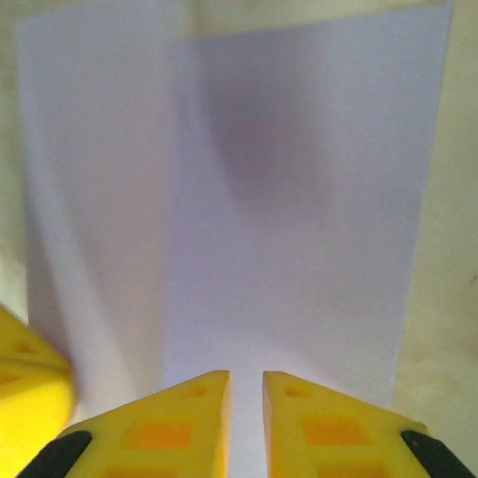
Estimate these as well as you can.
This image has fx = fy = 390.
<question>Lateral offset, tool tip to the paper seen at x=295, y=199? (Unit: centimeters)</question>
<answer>right by 1.2 centimetres</answer>
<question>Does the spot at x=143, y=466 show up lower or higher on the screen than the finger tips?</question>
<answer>lower</answer>
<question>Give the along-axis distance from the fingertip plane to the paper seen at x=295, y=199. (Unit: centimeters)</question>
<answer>2.2 centimetres</answer>
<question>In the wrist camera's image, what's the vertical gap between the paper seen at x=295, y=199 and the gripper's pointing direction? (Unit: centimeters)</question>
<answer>up by 4.0 centimetres</answer>
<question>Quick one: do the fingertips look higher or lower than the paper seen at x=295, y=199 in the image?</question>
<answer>lower</answer>
